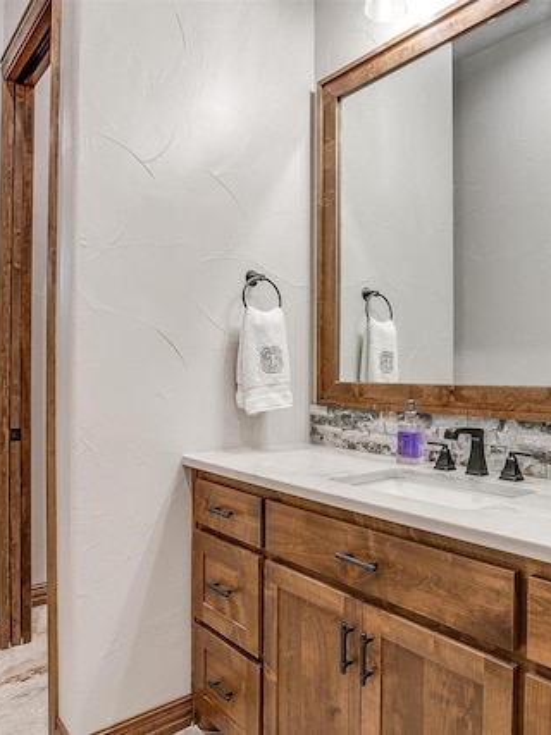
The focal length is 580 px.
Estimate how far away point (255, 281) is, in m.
2.004
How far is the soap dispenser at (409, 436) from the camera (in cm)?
174.7
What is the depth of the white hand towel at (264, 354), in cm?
191.3
